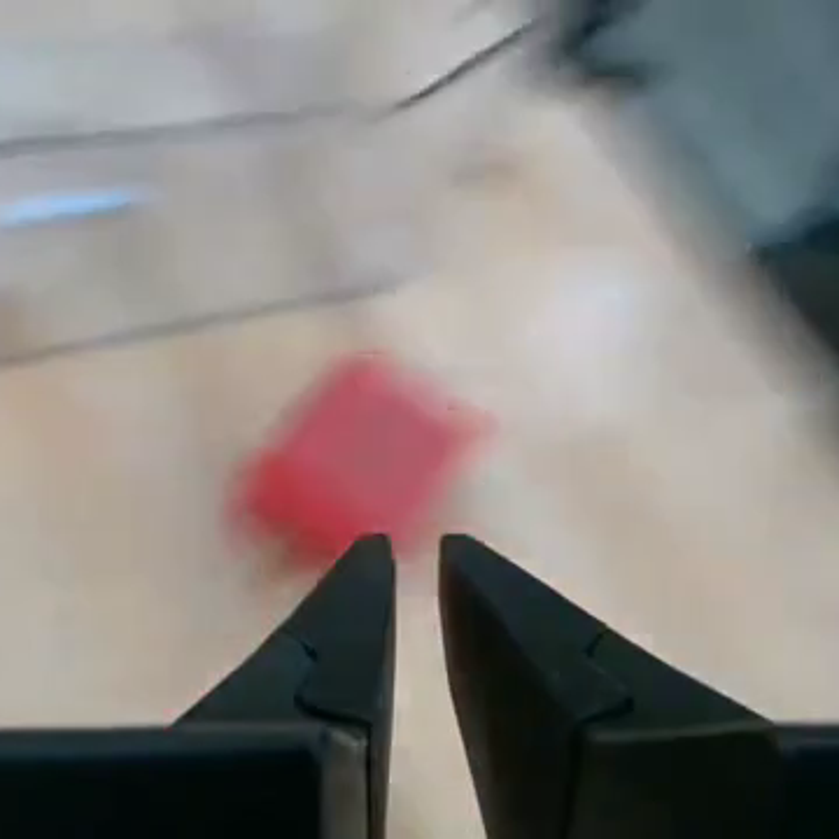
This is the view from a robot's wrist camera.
Prompt: how far do the fingers have to go forward to get to the red block at 360,457
Roughly is fine.
Response: Something like 9 cm.

